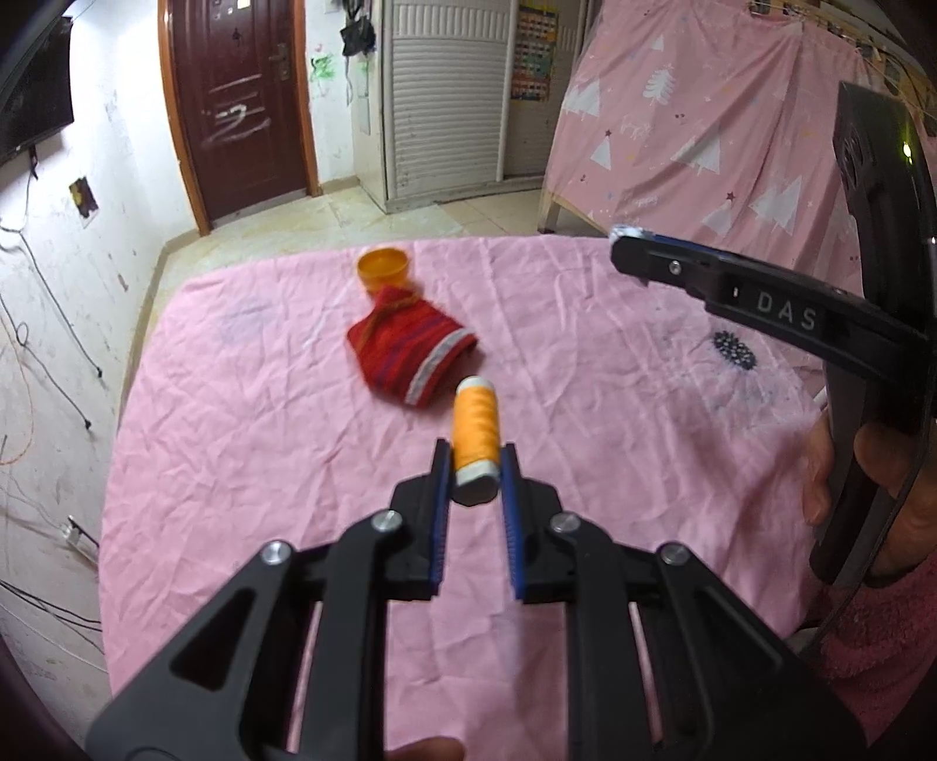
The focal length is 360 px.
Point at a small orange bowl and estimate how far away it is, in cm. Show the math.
Location: (382, 268)
Opposite edges: (358, 275), (409, 263)
Span in pixels = sqrt((409 - 358)^2 + (275 - 263)^2) = 52 px
Actual span ≈ 4.0 cm
Distance from the camera = focal length * actual span / span in pixels = 360 * 4.0 / 52 = 27.7 cm
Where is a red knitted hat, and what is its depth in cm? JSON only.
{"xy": [404, 345], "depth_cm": 20.6}
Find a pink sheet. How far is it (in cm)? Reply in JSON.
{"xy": [255, 434], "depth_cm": 18.2}
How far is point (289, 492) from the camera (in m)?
0.16
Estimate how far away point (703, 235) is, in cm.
108.4
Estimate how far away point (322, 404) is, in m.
0.20
